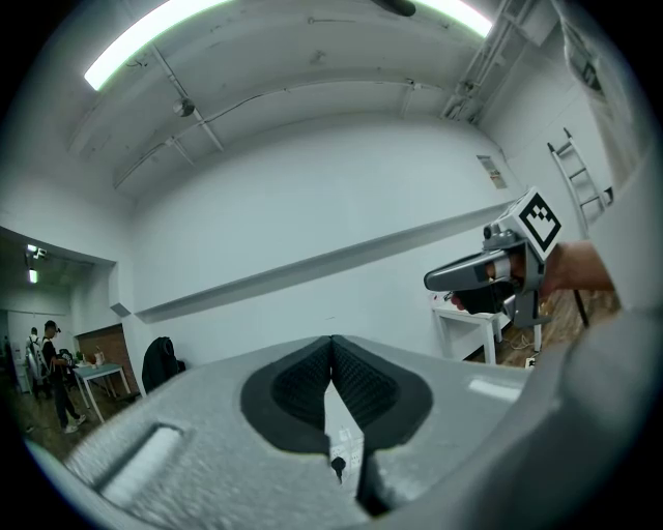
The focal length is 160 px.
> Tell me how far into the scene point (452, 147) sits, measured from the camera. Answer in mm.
It's about 1398 millimeters away.
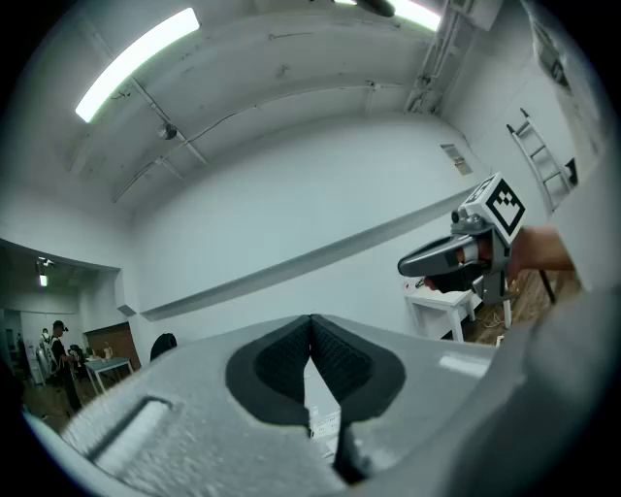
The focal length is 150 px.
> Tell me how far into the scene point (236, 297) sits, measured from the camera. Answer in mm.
It's about 1355 millimeters away.
